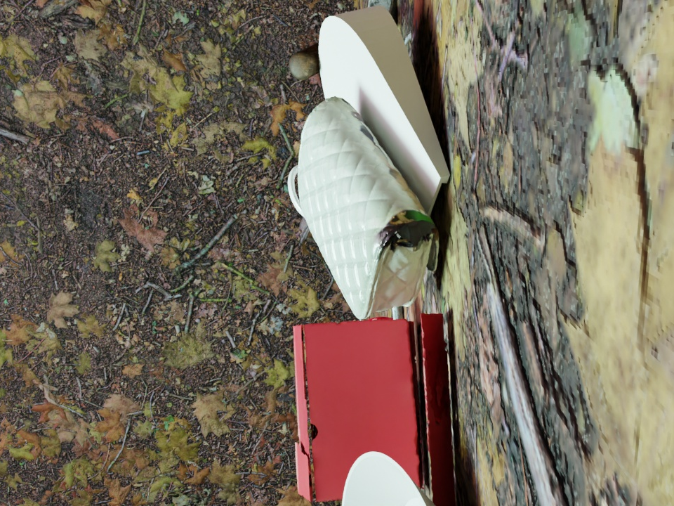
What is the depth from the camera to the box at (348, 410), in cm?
88.9
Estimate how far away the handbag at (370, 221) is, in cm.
62.6
